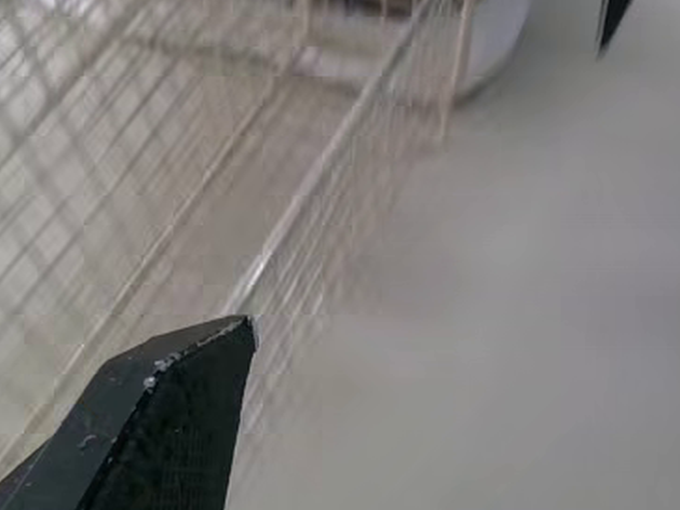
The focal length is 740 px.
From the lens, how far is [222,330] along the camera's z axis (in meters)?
0.09

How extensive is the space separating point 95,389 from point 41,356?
207 mm

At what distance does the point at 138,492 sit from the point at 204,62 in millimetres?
293

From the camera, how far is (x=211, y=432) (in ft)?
0.28

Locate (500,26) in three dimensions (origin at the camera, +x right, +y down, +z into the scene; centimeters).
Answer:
(7.1, -10.0, 31.9)

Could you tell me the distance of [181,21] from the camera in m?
0.33

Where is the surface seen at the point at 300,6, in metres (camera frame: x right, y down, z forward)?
(-0.015, -0.101, 0.307)

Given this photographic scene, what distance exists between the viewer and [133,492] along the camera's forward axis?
6.7 centimetres

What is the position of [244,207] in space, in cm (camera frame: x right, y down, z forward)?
(-3.6, -1.9, 29.9)

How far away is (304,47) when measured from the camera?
323 mm

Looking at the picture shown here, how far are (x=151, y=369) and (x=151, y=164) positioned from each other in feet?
0.82

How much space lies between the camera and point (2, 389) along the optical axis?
25.7 cm

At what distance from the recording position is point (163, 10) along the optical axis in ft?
1.08

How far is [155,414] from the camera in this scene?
7.1 centimetres

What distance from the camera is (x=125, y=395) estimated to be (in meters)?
0.07

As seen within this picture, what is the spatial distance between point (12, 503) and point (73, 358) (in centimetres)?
21.2

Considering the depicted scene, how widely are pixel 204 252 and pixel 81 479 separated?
228 millimetres
